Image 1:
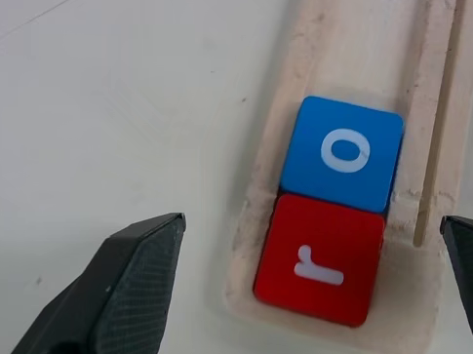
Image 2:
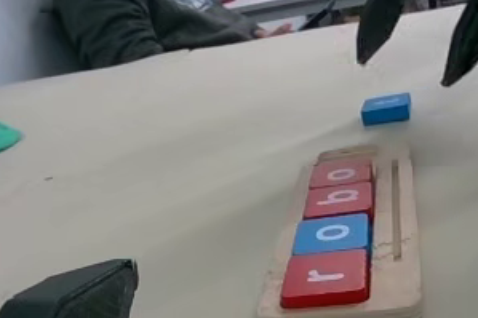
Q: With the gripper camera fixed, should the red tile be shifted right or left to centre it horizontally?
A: left
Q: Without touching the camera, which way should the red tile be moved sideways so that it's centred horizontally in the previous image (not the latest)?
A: left
